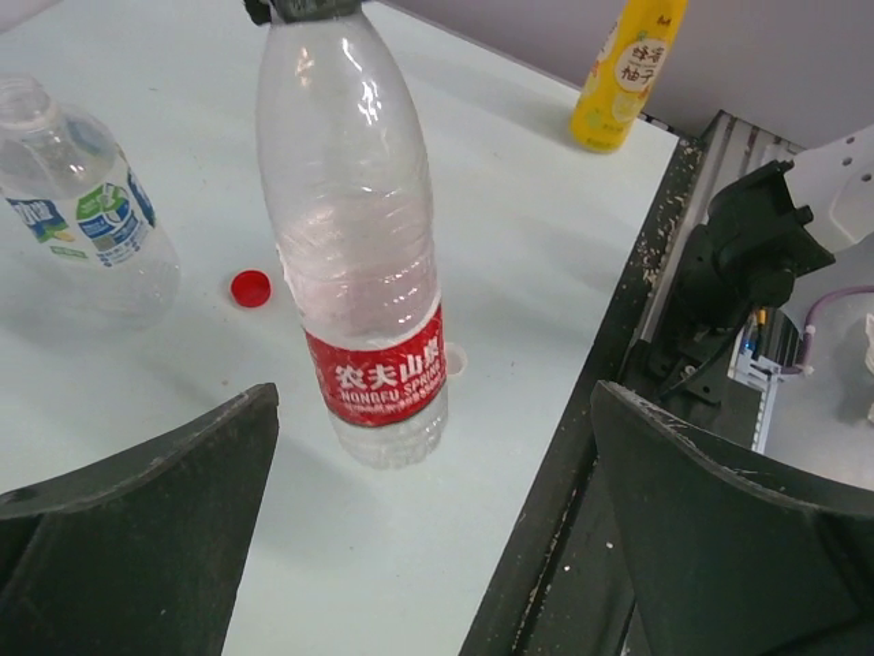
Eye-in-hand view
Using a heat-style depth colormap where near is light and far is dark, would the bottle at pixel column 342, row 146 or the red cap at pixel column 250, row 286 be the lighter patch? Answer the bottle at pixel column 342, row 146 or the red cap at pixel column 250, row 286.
the bottle
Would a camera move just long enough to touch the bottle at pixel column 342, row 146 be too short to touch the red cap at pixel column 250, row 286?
yes
